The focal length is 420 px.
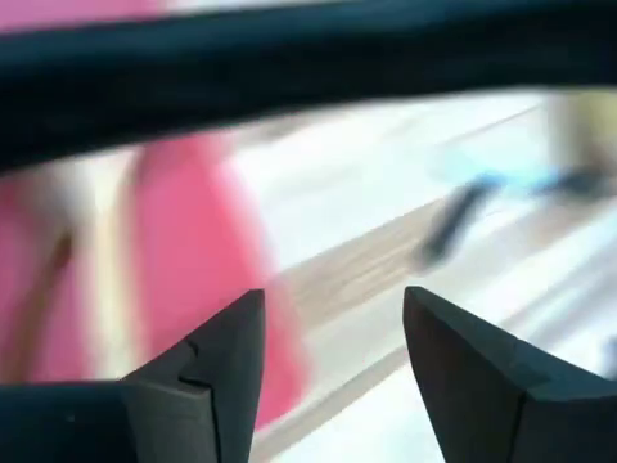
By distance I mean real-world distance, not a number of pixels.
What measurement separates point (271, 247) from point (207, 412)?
232mm

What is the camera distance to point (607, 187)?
1.529 ft

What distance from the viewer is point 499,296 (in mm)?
370

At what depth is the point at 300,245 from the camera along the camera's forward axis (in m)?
0.297

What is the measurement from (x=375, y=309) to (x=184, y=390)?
0.269 metres

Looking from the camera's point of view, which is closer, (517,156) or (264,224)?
(264,224)

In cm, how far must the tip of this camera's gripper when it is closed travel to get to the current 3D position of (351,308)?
20.2

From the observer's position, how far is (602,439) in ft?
0.156

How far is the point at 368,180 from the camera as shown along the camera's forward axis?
0.331m

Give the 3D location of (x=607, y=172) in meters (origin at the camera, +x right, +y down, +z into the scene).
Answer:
(0.337, -0.066, 0.470)

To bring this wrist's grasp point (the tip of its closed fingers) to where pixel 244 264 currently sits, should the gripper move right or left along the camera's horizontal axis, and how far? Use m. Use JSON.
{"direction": "left", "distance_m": 0.051}

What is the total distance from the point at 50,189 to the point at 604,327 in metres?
0.504

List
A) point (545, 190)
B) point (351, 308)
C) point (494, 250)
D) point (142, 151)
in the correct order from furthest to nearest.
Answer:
point (545, 190)
point (494, 250)
point (351, 308)
point (142, 151)

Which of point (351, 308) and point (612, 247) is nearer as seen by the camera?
point (351, 308)

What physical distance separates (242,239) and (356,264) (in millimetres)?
90

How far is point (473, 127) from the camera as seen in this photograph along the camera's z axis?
391mm

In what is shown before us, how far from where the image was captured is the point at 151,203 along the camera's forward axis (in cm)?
25.8

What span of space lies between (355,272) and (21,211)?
216mm

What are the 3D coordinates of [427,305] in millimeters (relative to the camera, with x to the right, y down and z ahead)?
(27, 17, 93)

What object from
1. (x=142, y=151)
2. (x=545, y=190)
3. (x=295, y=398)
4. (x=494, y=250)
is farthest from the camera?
(x=545, y=190)

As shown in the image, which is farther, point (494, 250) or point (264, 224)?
point (494, 250)

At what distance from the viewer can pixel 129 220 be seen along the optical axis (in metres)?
0.251

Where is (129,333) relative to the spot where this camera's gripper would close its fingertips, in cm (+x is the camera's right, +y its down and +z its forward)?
(-11.3, 3.9, 13.1)

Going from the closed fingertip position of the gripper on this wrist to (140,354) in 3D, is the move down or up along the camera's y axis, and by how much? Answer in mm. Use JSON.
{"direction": "down", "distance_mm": 52}

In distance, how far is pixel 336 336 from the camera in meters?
0.297

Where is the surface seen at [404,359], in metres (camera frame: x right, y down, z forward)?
(0.073, 0.098, 0.318)

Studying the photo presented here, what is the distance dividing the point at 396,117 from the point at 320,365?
211 millimetres
